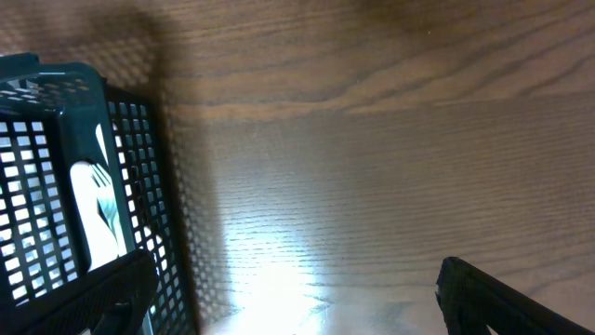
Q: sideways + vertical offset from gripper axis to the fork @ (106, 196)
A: To center the fork @ (106, 196) on the tool axis, the gripper moves 18.3 centimetres left and 7.5 centimetres down.
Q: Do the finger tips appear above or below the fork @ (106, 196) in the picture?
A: In the picture, the finger tips are below the fork @ (106, 196).
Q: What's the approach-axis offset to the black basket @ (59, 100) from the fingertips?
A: The approach depth from the fingertips to the black basket @ (59, 100) is about 18.7 centimetres.
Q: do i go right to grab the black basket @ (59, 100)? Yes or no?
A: No
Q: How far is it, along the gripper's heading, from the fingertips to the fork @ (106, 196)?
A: The gripper's remaining advance to be level with the fork @ (106, 196) is 17.7 centimetres.
